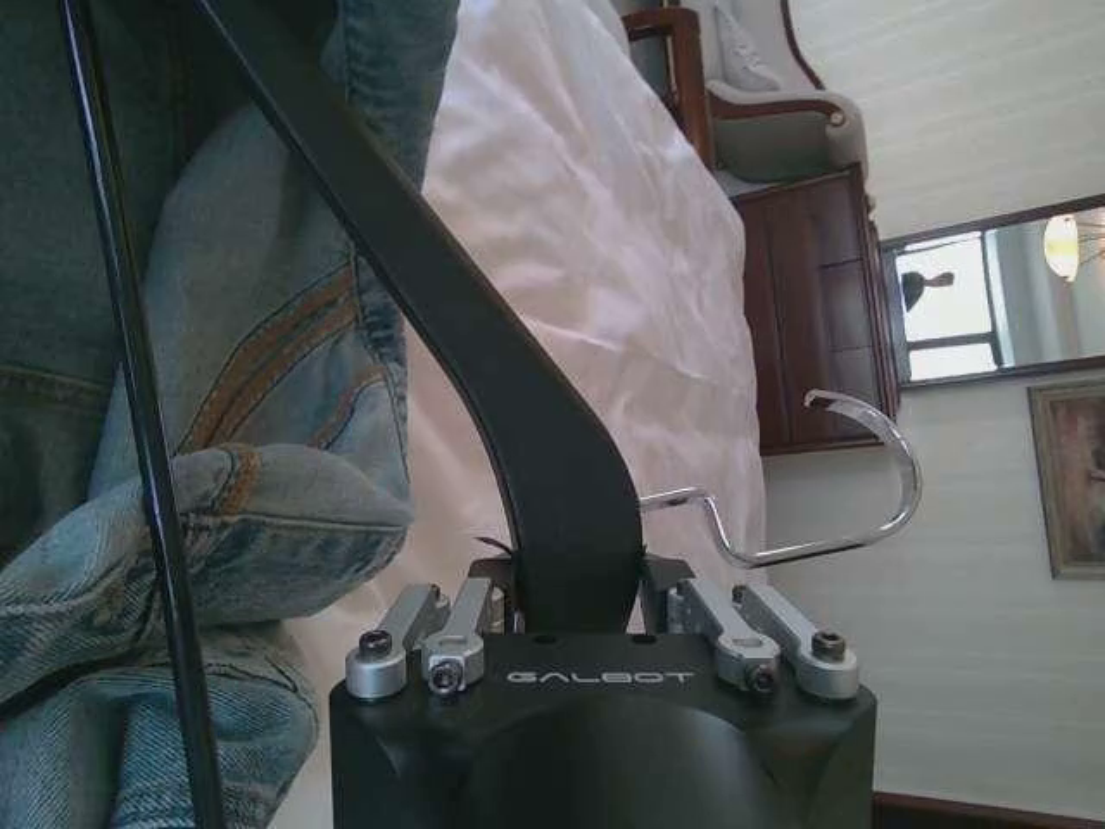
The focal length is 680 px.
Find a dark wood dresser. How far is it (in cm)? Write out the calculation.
Pixel: (815, 297)
Opposite edges: (802, 181), (832, 447)
Size in pixels = √((832 - 802)² + (447 - 181)²) = 268 px
True size ≈ 112.5 cm
Distance = focal length · true size / size in pixels = 680 · 112.5 / 268 = 285.4 cm
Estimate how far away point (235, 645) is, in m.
0.241
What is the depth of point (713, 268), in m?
1.236
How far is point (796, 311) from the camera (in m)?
2.820
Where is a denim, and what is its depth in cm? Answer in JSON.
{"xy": [278, 329], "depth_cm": 34.6}
